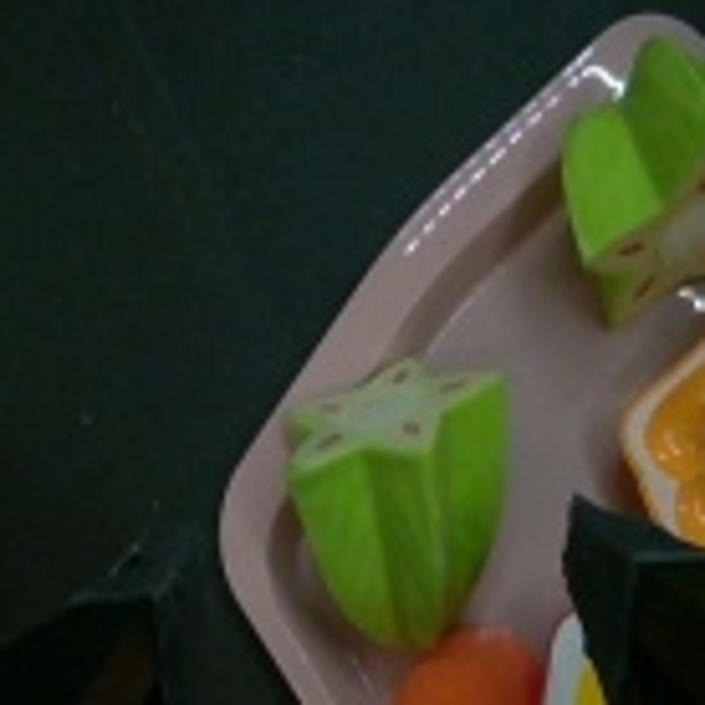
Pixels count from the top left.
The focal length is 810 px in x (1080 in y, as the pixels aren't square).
1. What distance separates the pink tray near <349, 344> from the camera? Not visible? Then just say "None".
around 19.3 centimeters
2. For the log: distance between the spot at <12, 293> and the spot at <344, 150>?
around 9.4 centimeters
